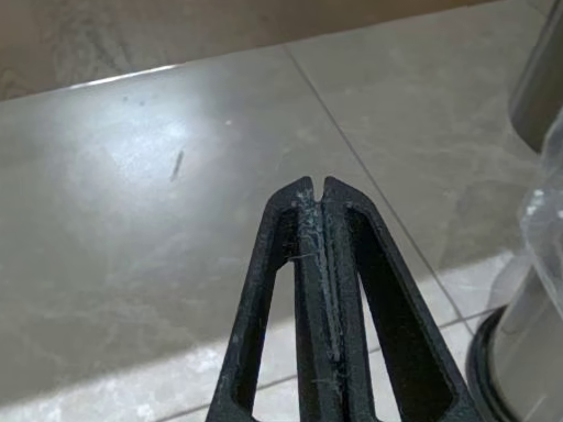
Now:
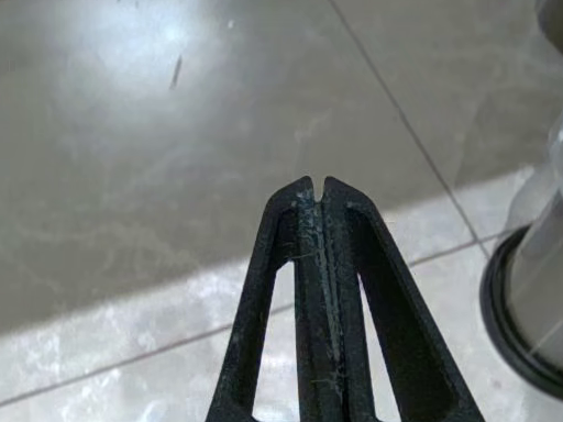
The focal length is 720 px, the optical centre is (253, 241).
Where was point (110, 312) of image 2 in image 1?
[111, 385]
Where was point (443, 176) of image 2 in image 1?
[428, 260]
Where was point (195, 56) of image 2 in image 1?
[195, 150]
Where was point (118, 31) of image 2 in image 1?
[124, 128]
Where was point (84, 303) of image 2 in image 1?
[85, 376]
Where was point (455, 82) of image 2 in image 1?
[437, 175]
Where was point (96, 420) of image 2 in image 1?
out of view
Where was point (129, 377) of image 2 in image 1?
out of view
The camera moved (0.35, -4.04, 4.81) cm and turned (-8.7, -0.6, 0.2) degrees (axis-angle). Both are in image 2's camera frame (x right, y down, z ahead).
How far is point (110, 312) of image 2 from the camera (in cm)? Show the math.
In image 1: (111, 385)
Lens distortion: small
Corrected for the turn = (111, 385) rotated by (8.7, 0.6, -0.2) degrees = (122, 274)
Disparity in y = 274 - 312 = -38 px
Pixels from centre = 274 - 241 = 33 px
Depth = (focal length · move down - pixels from centre · move ahead) / disparity = (720 · (-4.04) - 33 · 4.81) / (-38) = (-2908.8 - 158.73) / (-38) = -3067.53 / (-38) = 80.7 cm
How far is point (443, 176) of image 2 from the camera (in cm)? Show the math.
In image 1: (428, 260)
Lens distortion: small
Corrected for the turn = (428, 260) rotated by (8.7, 0.6, -0.2) degrees = (437, 149)
Disparity in y = 149 - 176 = -27 px
Pixels from centre = 149 - 241 = -92 px
Depth = (focal length · move down - pixels from centre · move ahead) / disparity = (720 · (-4.04) - (-92) · 4.81) / (-27) = (-2908.8 - (-442.52)) / (-27) = -2466.28 / (-27) = 91.3 cm
